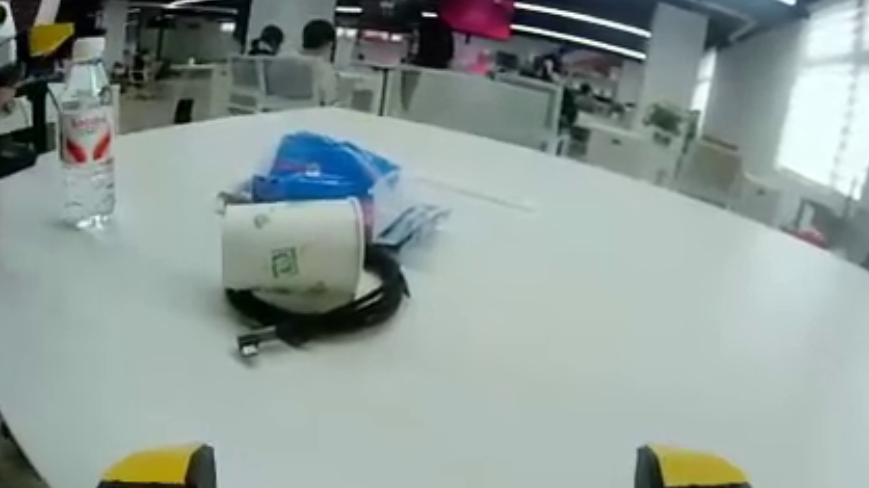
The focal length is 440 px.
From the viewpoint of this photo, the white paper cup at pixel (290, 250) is 25.9 centimetres away.
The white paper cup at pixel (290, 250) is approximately 8.8 centimetres in width.
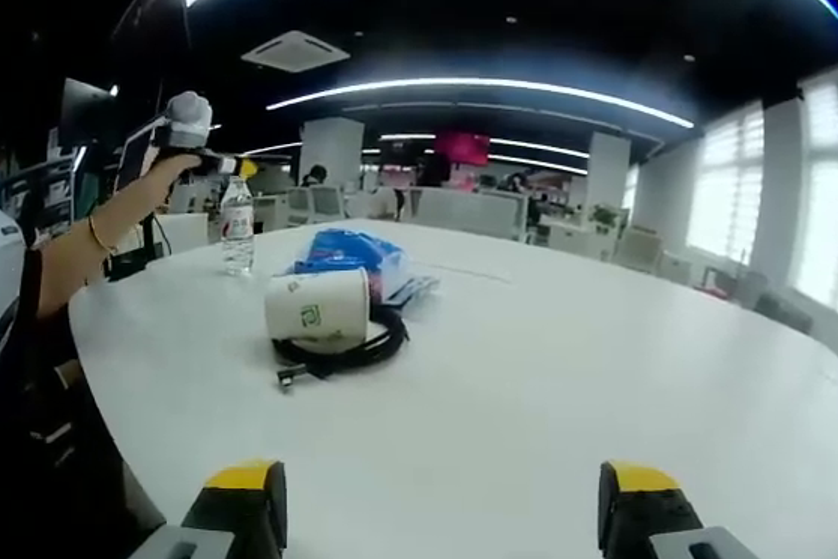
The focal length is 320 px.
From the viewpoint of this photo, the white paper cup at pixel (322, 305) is 24.5 centimetres away.
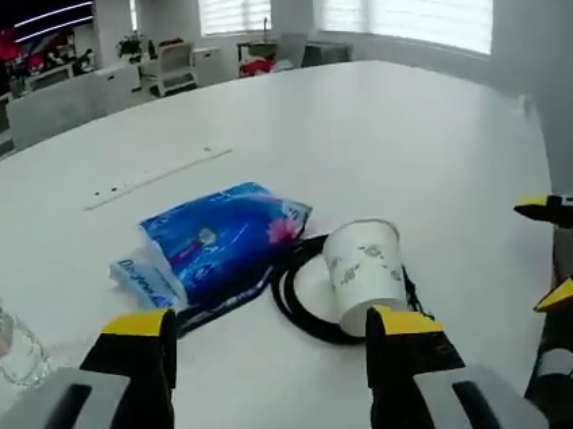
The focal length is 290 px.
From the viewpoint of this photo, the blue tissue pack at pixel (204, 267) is 23.6 centimetres away.
